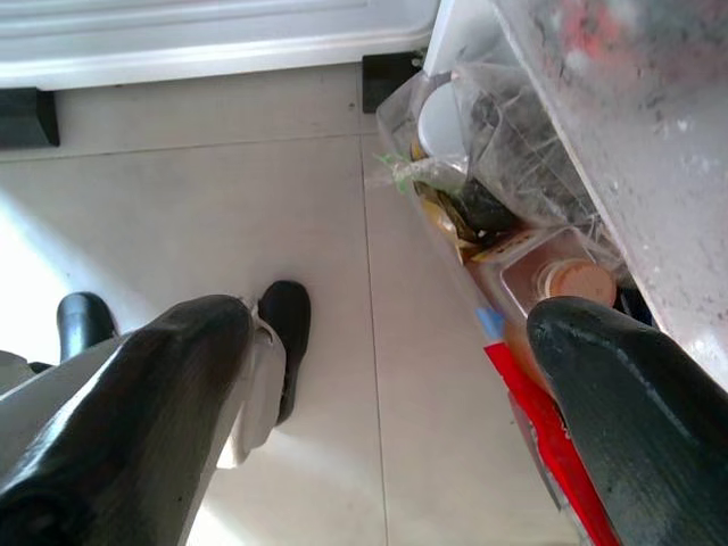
Is point (353, 36) more than 70 centimeters from where the picture was taken? Return a boolean.
Answer: False
Given 10 centimeters, is point (123, 363) nearer the camera than that? Return a boolean.
Answer: True
depth from camera for point (224, 223)
Answer: 65.5 centimeters
How far is point (344, 141) from where the picture was taken?
Answer: 64.9 centimeters
Need depth of point (429, 405) from the camera.
Answer: 67.2 centimeters
What distance is point (247, 290) from the camera at?
Answer: 66.1 centimeters
Give an estimate of the distance between point (347, 279) and point (429, 405).
Answer: 22.0 centimeters
